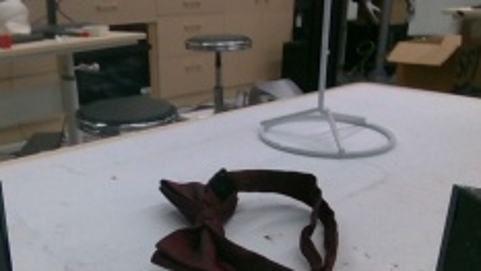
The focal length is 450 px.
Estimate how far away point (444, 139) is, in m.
0.46
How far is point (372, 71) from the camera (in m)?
3.41
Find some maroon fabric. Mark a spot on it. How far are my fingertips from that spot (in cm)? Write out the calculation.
Where the fingertips would meet: pixel (215, 205), depth ~ 11.4 cm
Maroon fabric: pixel (197, 253), depth ~ 24.0 cm
Ahead = object depth - fingertip depth = 24.0 - 11.4 = 12.6 cm
Right of the fingertips ~ 0.1 cm
Down from the fingertips ~ 3.4 cm
Straight-line distance = sqrt(ahead**2 + right**2 + down**2) = sqrt(12.6**2 + 0.1**2 + 3.4**2) = 13.1 cm
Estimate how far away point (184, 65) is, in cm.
306.5
